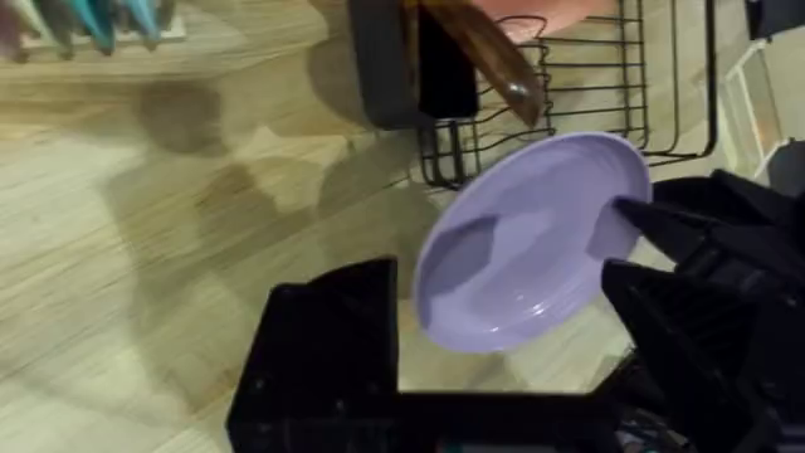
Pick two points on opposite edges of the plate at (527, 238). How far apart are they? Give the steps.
Actual span ≈ 17.3 cm
Opposite edges: (420, 324), (641, 158)
Span in the image = √((641 - 420)² + (324 - 158)²) = 276 px
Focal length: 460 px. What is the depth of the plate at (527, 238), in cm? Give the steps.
Distance = focal length × actual span / span in the image = 460 × 17.3 / 276 = 28.8 cm
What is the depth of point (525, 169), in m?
0.268
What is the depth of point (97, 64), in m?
0.316
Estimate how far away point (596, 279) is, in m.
0.338
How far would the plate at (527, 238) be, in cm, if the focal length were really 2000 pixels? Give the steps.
Distance = focal length × actual span / span in the image = 2000 × 17.3 / 276 = 125.4 cm
